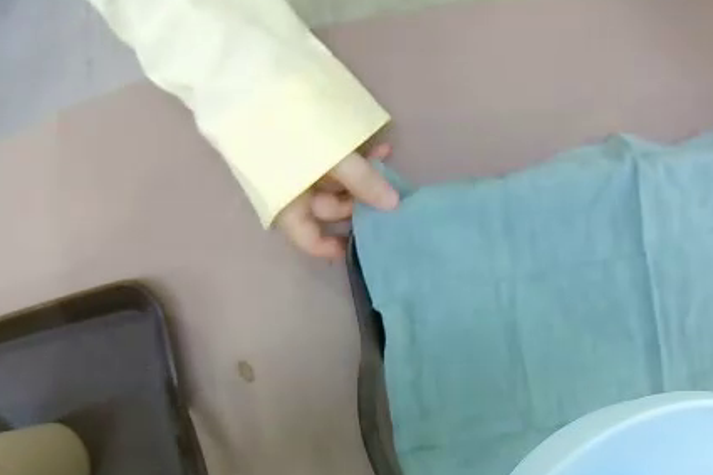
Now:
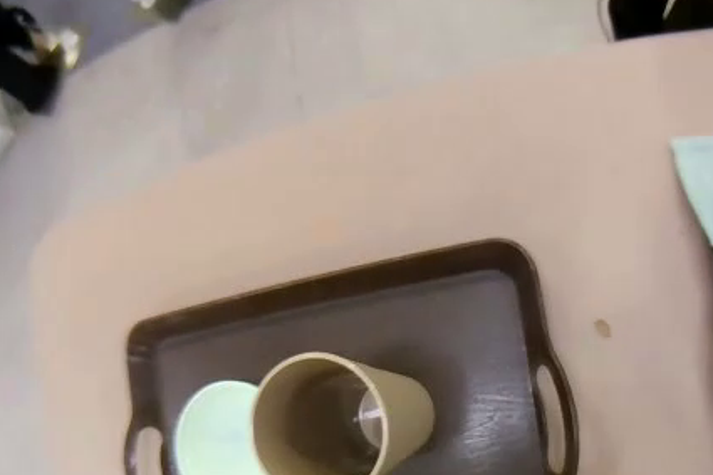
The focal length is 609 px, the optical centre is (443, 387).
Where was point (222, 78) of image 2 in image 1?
[19, 42]
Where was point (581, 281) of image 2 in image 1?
[222, 319]
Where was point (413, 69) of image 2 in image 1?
hidden
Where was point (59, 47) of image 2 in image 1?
out of view
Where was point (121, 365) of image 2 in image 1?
out of view
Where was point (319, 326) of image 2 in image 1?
out of view
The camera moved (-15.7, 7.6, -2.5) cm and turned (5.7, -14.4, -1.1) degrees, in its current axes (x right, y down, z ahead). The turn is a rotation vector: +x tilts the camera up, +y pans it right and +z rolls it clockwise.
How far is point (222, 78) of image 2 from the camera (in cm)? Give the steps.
In image 1: (19, 42)
Lens distortion: too large to triangulate
Estimated depth ≈ 154.2 cm
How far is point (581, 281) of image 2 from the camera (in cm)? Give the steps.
In image 1: (222, 319)
Lens distortion: too large to triangulate
Estimated depth ≈ 46.7 cm
